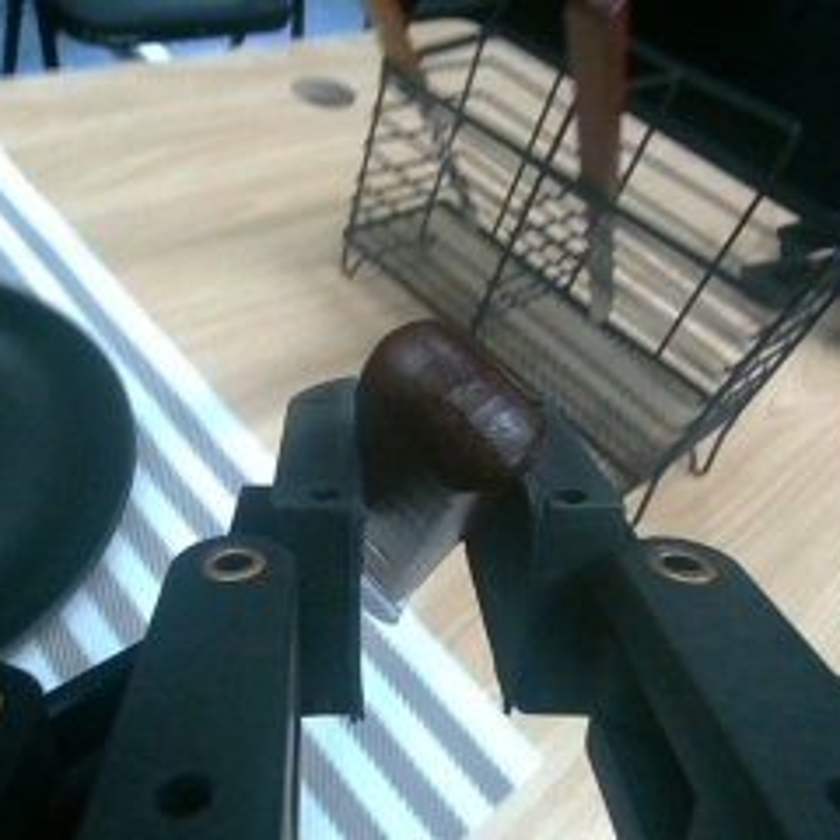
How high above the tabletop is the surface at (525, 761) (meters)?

0.000

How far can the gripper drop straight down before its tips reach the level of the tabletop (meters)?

0.169

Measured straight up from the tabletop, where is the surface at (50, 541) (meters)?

0.015

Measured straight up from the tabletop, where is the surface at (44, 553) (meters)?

0.015

